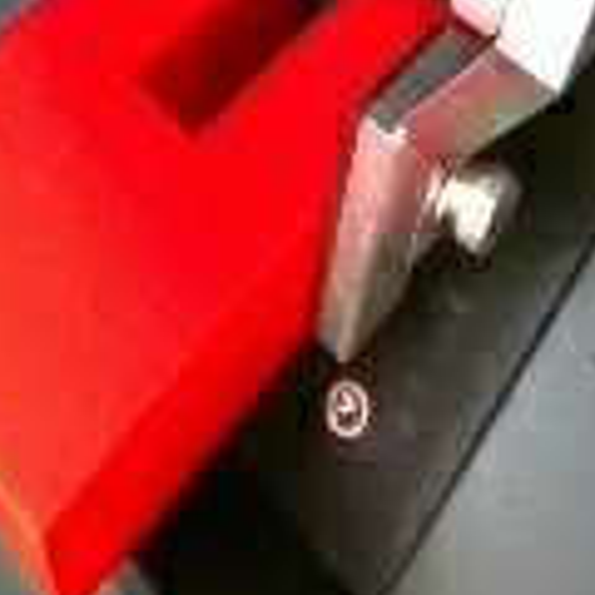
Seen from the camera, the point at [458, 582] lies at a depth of 0.168m.
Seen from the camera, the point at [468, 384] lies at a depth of 0.161m.
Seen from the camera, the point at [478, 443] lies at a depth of 0.166m.
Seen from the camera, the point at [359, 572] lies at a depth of 0.168m.
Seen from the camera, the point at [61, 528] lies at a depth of 0.095m.
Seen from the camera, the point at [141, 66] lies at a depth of 0.139m.
